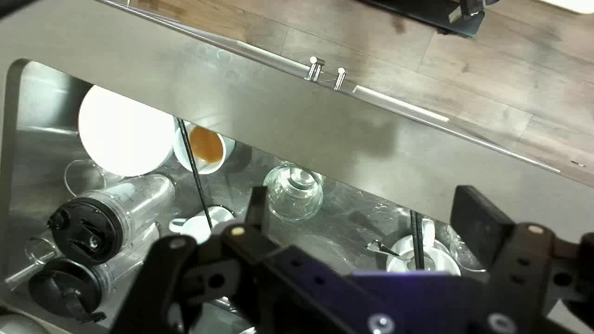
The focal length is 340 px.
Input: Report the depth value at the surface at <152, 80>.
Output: 403 millimeters
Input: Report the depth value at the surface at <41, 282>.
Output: 486 millimeters
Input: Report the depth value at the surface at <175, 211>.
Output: 659 millimeters
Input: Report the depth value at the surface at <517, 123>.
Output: 1195 millimeters
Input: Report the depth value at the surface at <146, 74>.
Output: 402 millimeters
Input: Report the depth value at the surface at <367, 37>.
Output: 1212 millimeters
